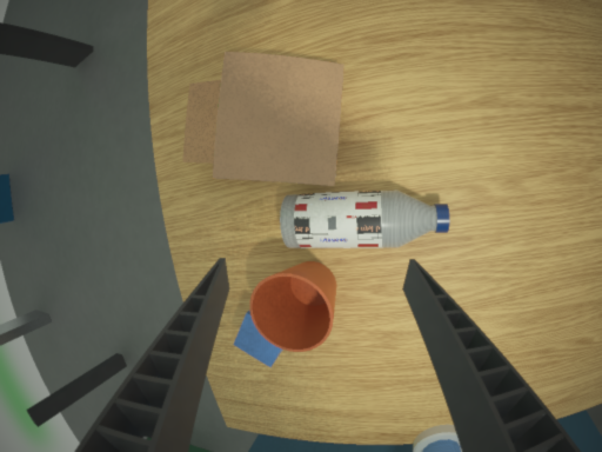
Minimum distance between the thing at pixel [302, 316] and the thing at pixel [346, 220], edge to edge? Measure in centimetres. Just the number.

2.0

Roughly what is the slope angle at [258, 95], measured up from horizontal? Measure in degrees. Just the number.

27

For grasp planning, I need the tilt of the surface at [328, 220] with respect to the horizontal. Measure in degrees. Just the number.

7

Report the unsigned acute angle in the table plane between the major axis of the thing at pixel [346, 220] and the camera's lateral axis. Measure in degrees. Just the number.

4

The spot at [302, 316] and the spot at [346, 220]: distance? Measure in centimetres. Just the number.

13.7

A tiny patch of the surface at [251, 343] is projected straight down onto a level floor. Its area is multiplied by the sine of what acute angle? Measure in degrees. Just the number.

90

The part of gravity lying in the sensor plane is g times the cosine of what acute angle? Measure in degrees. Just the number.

70

